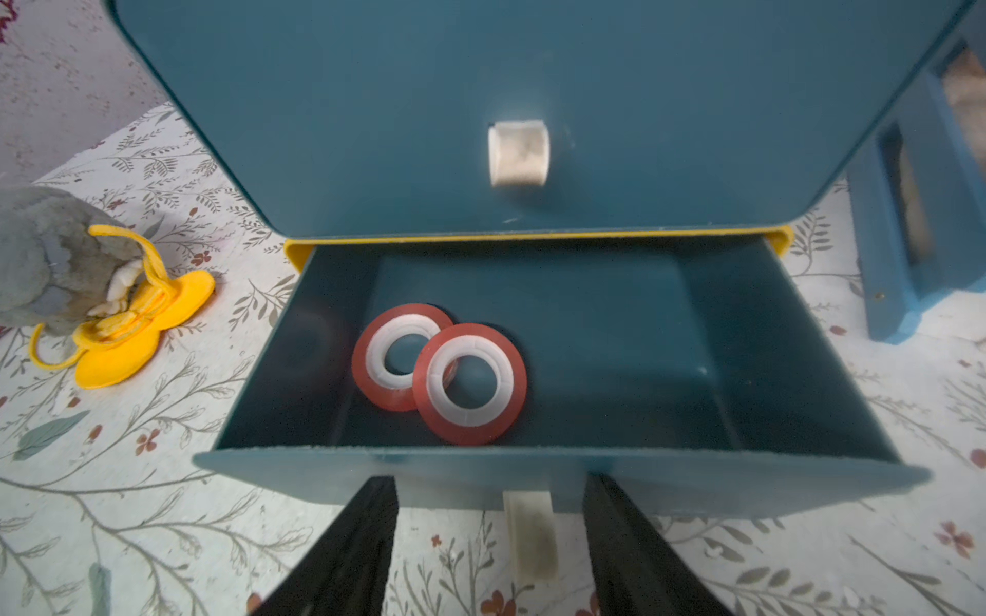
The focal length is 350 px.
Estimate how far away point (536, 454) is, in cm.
8.5
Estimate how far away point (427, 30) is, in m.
0.077
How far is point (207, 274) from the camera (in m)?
0.233
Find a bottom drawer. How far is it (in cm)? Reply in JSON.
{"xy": [693, 392], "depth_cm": 15.7}
